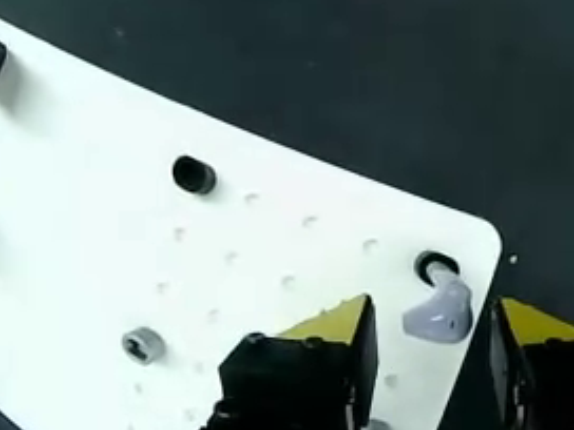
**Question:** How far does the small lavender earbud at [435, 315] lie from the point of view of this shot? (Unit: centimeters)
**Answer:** 10.2 centimeters

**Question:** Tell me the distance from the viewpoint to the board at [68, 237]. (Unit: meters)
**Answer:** 0.155 meters

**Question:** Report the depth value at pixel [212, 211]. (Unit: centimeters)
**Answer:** 14.6 centimeters

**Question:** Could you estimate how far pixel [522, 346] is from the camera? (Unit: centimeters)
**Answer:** 8.5 centimeters

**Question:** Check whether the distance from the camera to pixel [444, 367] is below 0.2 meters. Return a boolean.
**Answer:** true

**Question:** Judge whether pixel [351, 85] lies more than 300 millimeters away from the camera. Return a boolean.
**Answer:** false

